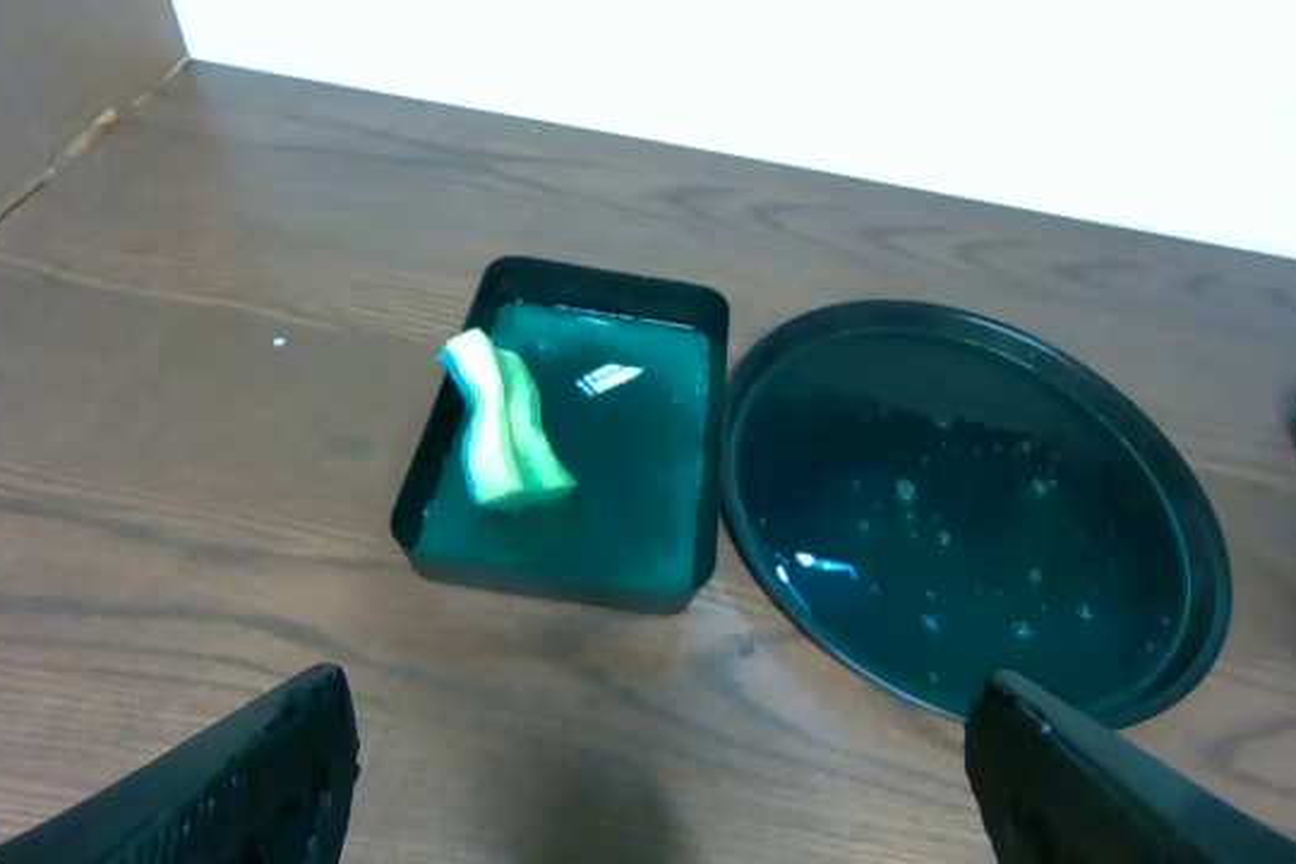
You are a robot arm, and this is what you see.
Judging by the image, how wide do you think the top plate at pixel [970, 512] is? 34.9 cm
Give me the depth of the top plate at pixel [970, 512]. 54.0 cm
